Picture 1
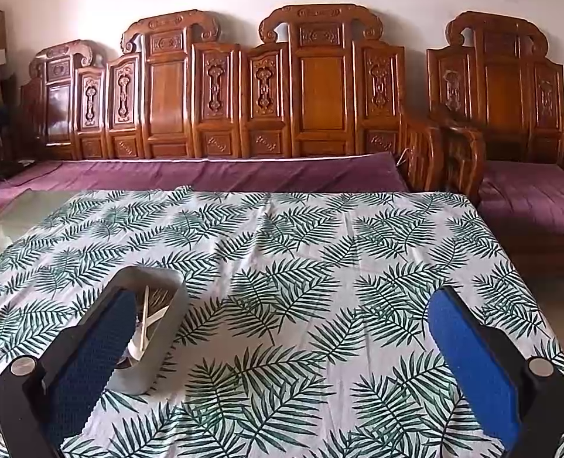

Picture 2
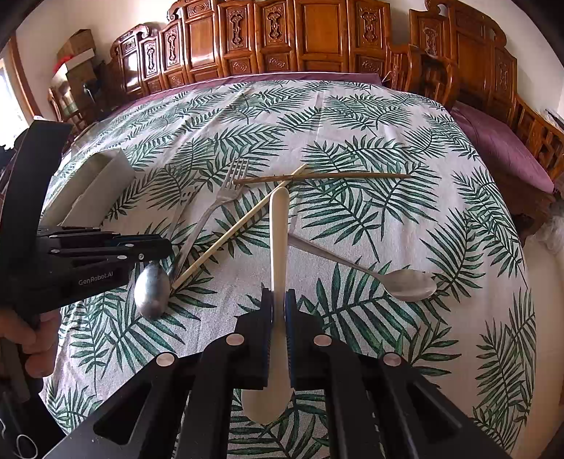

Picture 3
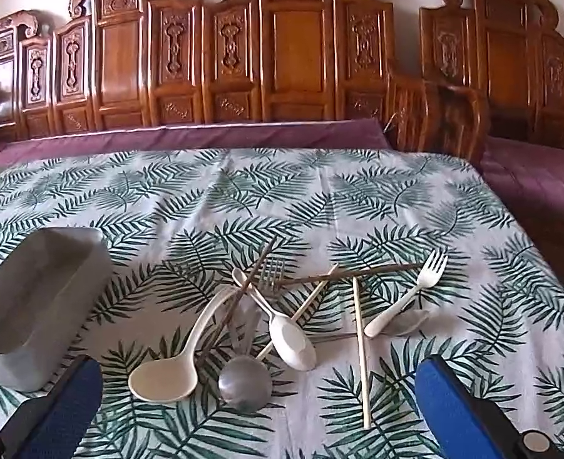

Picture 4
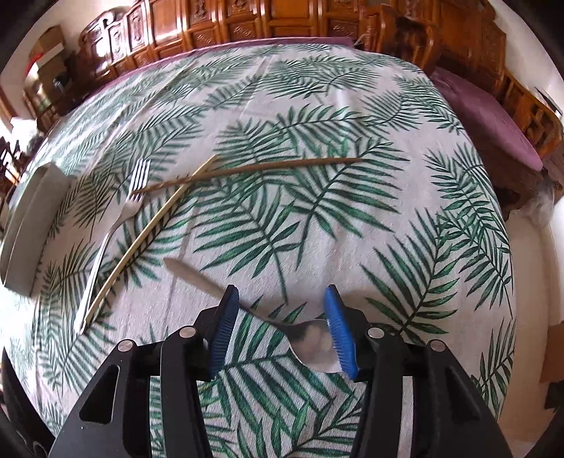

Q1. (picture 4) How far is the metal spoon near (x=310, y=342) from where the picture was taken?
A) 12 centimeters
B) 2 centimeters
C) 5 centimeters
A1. A) 12 centimeters

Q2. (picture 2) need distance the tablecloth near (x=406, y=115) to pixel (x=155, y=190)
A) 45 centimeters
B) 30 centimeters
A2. A) 45 centimeters

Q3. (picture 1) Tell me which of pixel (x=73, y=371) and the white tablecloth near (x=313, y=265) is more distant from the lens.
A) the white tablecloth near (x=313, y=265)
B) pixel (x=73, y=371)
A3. A) the white tablecloth near (x=313, y=265)

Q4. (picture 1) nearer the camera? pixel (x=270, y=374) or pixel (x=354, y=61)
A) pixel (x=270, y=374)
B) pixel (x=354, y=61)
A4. A) pixel (x=270, y=374)

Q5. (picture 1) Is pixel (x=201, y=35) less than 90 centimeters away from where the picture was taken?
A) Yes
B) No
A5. B) No

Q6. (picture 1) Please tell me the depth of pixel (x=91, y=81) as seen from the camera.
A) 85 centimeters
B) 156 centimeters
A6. B) 156 centimeters

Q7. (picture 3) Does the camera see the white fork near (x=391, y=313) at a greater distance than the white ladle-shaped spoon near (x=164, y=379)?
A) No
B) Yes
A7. B) Yes

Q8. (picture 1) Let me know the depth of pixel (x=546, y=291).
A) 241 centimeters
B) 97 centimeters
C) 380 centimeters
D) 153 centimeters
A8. B) 97 centimeters

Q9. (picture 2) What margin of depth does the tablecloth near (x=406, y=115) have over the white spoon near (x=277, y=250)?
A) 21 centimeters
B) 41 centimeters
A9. A) 21 centimeters

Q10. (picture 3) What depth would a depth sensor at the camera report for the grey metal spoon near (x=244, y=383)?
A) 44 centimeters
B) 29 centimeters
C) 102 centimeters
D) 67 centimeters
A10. B) 29 centimeters

